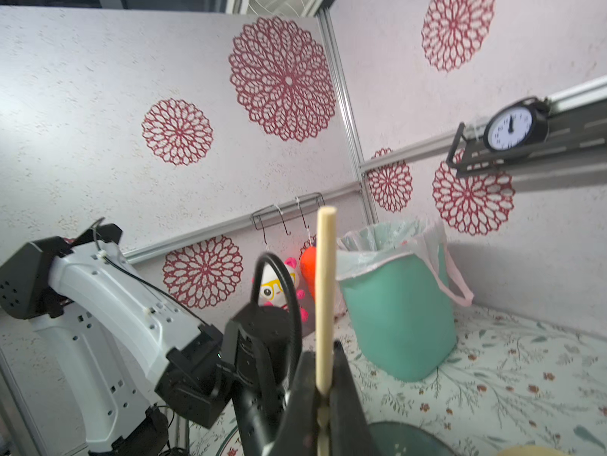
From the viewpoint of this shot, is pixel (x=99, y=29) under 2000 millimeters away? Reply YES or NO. YES
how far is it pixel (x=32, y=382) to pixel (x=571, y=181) 1192 millimeters
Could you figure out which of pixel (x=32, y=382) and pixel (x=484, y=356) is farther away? Pixel (x=32, y=382)
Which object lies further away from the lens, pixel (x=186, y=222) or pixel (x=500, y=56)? Pixel (x=186, y=222)
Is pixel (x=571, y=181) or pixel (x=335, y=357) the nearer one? Pixel (x=335, y=357)
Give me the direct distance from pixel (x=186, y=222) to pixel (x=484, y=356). 777 millimeters
